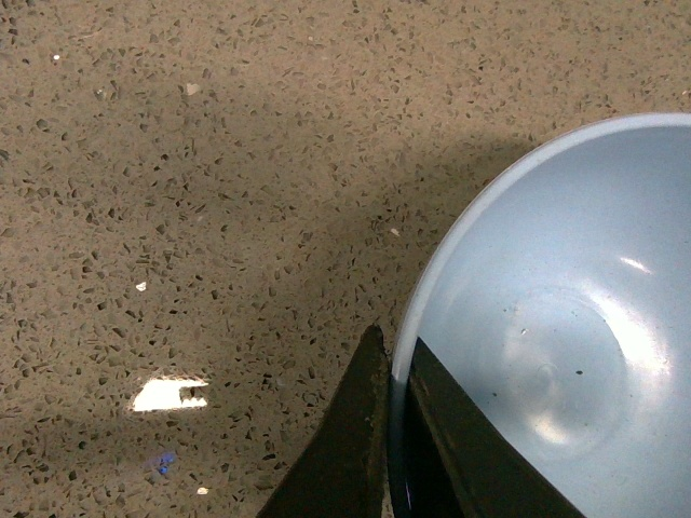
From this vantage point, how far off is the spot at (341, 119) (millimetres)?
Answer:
143 mm
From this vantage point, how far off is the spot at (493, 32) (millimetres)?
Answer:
162 mm
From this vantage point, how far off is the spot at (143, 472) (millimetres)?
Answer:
116 mm
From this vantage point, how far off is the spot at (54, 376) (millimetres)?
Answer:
114 mm
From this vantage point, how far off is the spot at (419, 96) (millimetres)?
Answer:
151 mm
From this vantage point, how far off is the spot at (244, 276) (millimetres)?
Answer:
129 mm
